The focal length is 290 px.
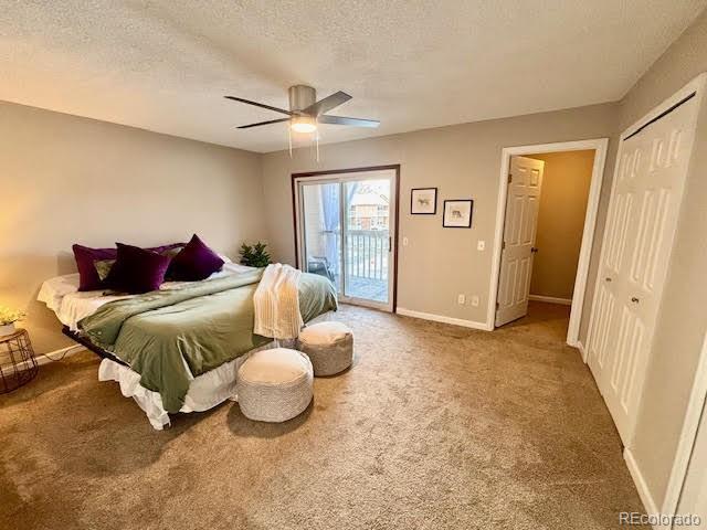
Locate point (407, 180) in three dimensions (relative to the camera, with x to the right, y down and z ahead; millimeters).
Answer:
(694, -1094, 3779)

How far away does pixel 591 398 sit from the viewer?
229cm

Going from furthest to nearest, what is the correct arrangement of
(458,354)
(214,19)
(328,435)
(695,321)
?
(458,354)
(328,435)
(214,19)
(695,321)

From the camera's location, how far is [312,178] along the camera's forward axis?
14.8ft

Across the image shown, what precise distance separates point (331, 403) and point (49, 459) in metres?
1.74

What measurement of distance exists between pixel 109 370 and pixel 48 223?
1651 millimetres

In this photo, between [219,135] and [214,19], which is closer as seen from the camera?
[214,19]

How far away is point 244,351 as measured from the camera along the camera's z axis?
232cm

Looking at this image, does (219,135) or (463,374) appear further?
(219,135)

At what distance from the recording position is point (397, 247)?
4.02 m

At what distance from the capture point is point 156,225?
366 cm

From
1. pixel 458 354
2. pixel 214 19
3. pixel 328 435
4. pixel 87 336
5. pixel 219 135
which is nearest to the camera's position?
pixel 214 19

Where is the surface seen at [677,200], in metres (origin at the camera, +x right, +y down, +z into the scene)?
(1.65, -0.33, 1.49)

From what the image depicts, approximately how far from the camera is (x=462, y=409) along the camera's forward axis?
86.0 inches

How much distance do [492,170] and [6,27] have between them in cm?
380

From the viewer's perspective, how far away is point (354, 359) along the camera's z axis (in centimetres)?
291

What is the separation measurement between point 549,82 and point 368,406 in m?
2.84

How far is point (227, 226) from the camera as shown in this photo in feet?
14.9

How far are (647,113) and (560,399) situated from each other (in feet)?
6.99

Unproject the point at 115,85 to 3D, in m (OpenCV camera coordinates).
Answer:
(-1.84, -1.38, 2.25)

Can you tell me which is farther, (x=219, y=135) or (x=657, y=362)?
(x=219, y=135)

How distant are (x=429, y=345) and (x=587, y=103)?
275cm

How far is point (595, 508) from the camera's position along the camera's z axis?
1460 millimetres
